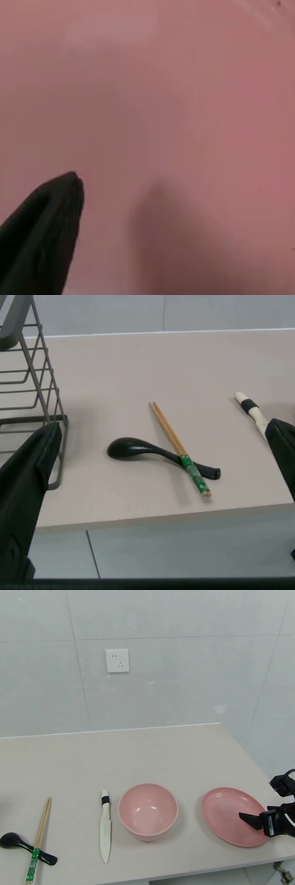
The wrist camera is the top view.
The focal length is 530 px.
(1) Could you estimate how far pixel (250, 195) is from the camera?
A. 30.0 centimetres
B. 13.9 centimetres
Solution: B
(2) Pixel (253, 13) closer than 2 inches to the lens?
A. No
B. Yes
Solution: A
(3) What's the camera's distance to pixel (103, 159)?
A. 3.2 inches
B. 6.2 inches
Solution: B
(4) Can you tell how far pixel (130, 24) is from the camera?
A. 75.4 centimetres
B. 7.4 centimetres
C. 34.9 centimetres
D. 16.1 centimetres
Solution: D
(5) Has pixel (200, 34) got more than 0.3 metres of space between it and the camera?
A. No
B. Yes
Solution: A
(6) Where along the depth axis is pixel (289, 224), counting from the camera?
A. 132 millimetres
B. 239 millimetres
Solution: A
